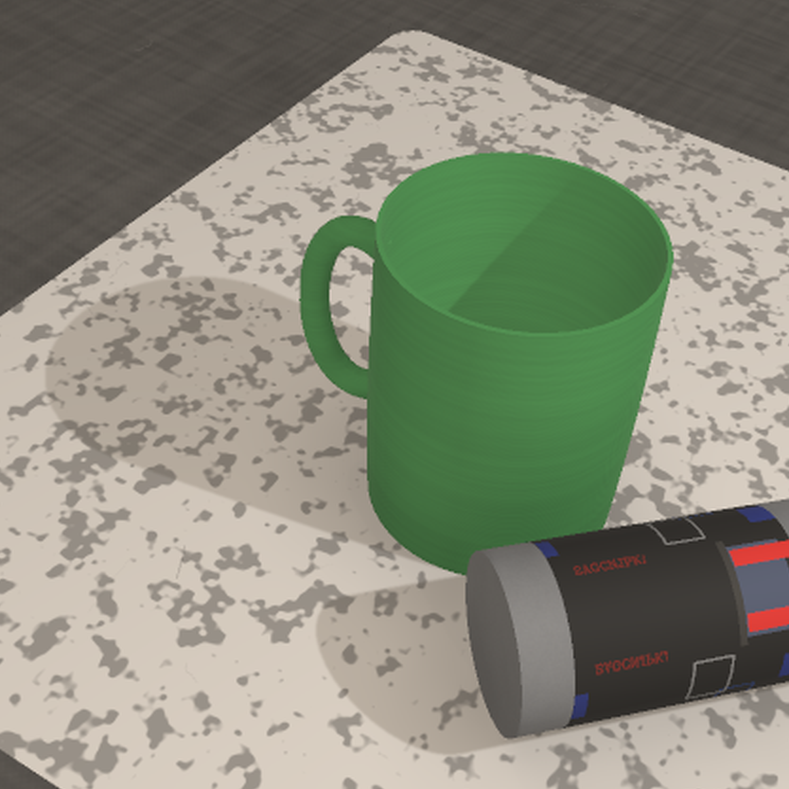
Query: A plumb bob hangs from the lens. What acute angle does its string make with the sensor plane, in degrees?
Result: Around 44 deg
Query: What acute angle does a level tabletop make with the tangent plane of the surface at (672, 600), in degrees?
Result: Around 29 deg
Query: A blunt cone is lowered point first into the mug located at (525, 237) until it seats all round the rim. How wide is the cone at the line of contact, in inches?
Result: Around 3 inches
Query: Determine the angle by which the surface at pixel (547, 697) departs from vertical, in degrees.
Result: Around 16 deg
